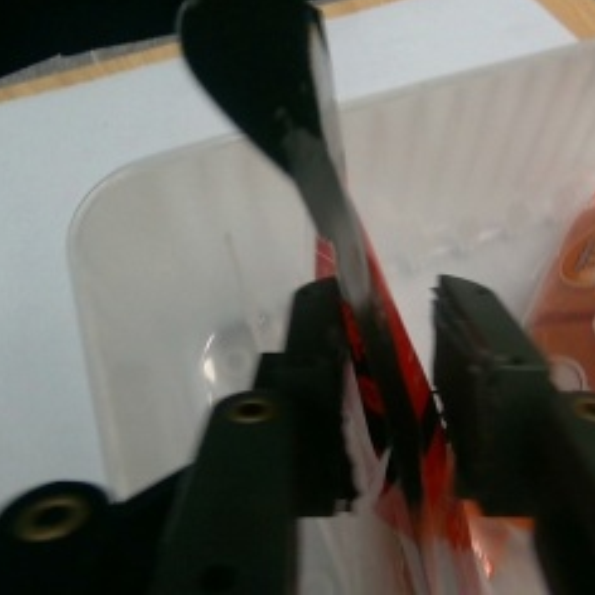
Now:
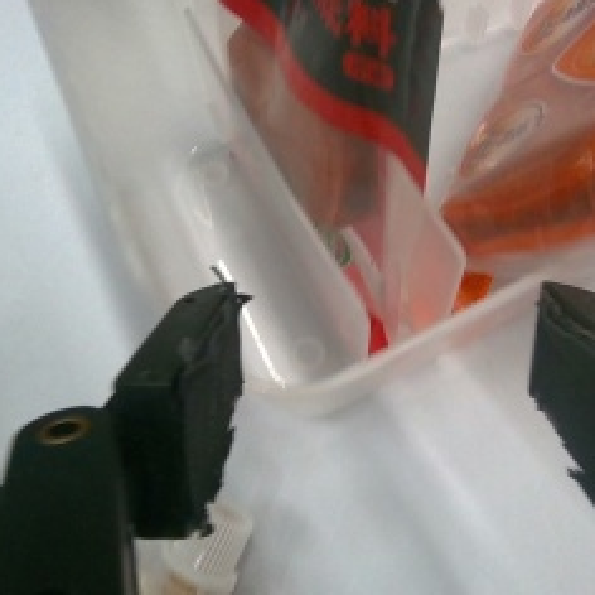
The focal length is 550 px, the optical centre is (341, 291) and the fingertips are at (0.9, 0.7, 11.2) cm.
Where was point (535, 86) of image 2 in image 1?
[576, 337]
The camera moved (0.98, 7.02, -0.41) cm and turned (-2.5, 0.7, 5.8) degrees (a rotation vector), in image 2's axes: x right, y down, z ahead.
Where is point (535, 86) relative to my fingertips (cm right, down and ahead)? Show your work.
Same point in image 1: (576, 337)
Lens distortion: small
With the camera's turn undone = (576, 337) rotated by (2.5, -0.7, -5.8) degrees = (570, 289)
Parallax in y = 289 − 86 = 203 px
Pixels from centre = 289 − 291 = -2 px
Depth = (focal length × move down − pixels from centre × move ahead) ÷ parallax = (550 × 7.02 − (-2) × (-0.41)) ÷ 203 = (3861 − 0.82) ÷ 203 = 3860.18 ÷ 203 = 19.0 cm
Right of the camera = (x − centre x) × depth ÷ focal length = (535 − 341) × 19.0 ÷ 550 = 6.7 cm
Down from the camera = (y − centre y) × depth ÷ focal length = (86 − 291) × 19.0 ÷ 550 = -7.1 cm
Offset = (right, down, depth) − fingertips = (6.7, -7.1, 19.0) − (0.9, 0.7, 11.2) = (5.8, -7.8, 7.8) cm
Is that point where the fingertips would close? no
